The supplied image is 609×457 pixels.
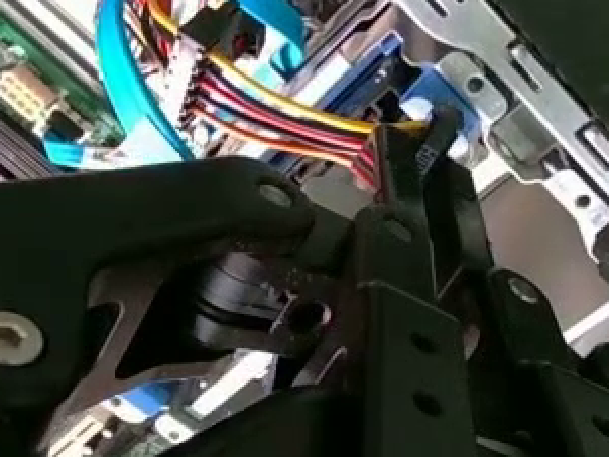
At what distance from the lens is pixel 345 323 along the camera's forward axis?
0.10 m

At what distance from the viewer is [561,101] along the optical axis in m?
0.15

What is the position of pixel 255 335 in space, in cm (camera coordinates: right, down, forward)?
(-0.7, 1.5, 11.1)

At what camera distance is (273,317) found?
111 mm

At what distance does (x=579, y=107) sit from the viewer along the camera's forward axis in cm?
15.1

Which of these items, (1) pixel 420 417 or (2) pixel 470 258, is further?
(2) pixel 470 258

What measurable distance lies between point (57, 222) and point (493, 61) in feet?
0.31

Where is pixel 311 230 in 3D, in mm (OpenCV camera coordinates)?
(1, 0, 117)

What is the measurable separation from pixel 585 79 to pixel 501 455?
0.08 metres

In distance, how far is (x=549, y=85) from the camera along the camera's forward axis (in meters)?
0.15

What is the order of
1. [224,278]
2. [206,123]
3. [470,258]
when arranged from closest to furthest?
[224,278], [470,258], [206,123]

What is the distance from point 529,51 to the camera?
14.8 cm

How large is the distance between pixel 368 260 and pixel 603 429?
0.04 m

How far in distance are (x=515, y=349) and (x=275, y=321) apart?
3.4cm

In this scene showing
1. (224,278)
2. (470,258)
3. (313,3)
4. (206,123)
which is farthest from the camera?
(313,3)

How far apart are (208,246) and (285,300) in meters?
0.02

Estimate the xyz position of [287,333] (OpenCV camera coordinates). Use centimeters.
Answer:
(-0.2, 1.5, 11.2)

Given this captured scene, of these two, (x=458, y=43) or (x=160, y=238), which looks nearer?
(x=160, y=238)

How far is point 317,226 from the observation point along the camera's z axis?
4.65 inches

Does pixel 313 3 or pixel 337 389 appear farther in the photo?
pixel 313 3

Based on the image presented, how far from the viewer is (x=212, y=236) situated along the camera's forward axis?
100 mm

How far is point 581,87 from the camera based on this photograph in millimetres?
144
